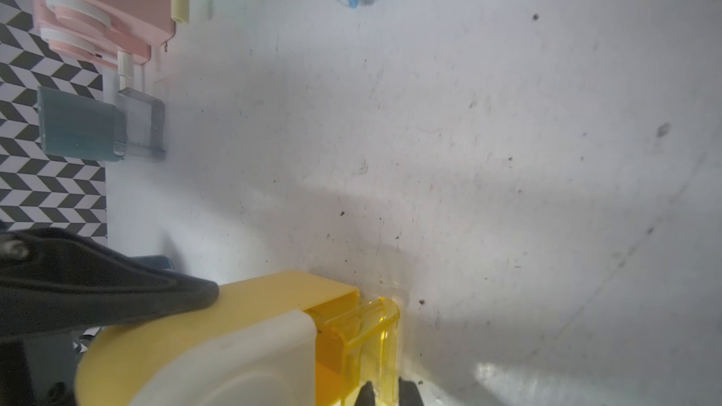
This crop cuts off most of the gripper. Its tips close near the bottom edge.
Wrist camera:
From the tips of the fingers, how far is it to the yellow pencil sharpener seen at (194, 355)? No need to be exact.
6 centimeters, roughly.
